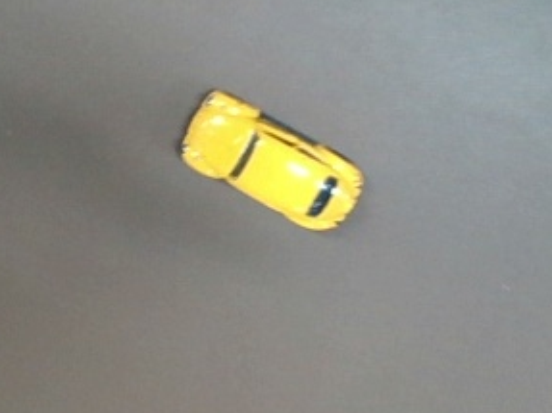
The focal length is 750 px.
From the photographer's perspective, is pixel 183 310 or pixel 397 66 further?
pixel 183 310

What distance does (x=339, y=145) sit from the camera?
0.443m

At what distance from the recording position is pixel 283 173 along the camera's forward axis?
409 millimetres

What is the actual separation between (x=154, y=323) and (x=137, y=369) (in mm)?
35

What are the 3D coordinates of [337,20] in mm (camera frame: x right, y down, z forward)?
(33, -104, 428)

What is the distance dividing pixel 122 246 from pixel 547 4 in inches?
10.93

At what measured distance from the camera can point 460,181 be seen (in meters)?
0.445

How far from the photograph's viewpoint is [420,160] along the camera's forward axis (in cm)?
44.4

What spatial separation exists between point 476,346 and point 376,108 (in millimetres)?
158

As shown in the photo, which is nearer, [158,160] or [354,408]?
[158,160]

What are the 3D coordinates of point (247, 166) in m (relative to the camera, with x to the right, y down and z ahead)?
(-0.017, -0.022, 0.410)

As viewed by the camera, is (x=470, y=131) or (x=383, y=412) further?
(x=383, y=412)

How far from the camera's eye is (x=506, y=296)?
0.458 meters

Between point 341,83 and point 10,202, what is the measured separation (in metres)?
0.215

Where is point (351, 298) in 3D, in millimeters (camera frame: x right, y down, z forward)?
(45, 57, 463)

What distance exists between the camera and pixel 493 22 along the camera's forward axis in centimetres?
42.5

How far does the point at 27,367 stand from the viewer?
47.7 centimetres

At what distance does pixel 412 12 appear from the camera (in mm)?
425

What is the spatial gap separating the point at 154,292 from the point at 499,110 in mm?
230

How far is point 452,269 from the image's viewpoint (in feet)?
1.496
